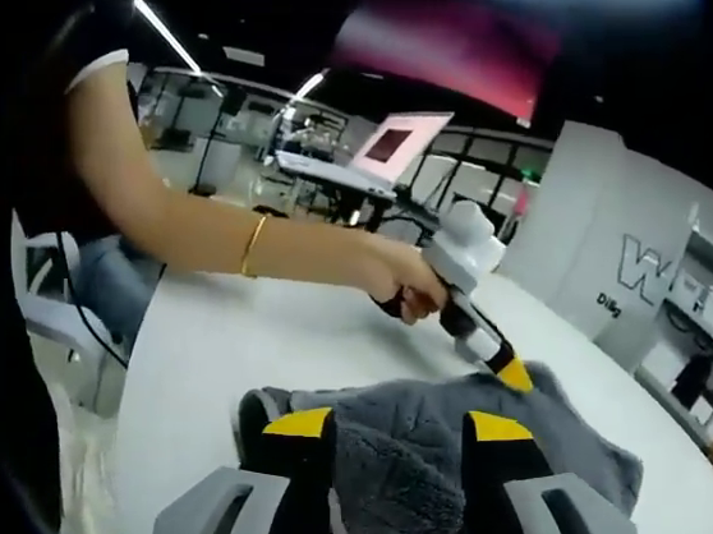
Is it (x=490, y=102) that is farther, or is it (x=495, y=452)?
(x=490, y=102)

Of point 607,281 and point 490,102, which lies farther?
point 607,281

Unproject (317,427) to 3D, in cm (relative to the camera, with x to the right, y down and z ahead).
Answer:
(-1.6, 5.7, 8.5)

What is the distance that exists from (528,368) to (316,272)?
26.8cm

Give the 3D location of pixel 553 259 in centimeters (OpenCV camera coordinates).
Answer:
(185.2, -10.9, 207.0)

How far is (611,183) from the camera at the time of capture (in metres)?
1.637

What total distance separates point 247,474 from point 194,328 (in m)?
0.167

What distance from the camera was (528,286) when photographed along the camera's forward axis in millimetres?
2264

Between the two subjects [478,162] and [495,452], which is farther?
[478,162]

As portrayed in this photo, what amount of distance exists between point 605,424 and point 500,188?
3.923 meters

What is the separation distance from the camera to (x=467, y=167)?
4067 millimetres

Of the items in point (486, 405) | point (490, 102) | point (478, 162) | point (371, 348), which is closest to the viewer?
point (486, 405)

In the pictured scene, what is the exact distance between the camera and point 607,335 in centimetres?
113.9

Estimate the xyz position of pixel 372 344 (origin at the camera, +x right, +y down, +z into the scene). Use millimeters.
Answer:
(16, 79, 270)

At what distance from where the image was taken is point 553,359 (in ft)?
1.310

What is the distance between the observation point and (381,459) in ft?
0.375

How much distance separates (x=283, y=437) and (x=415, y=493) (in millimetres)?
76

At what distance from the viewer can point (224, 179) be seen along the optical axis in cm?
305.1

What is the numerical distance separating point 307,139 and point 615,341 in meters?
4.571

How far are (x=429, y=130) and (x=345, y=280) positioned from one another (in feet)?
1.590

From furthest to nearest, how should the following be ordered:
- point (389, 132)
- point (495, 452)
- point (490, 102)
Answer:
point (389, 132) → point (490, 102) → point (495, 452)

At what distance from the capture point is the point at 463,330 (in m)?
0.231

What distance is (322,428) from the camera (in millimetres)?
84
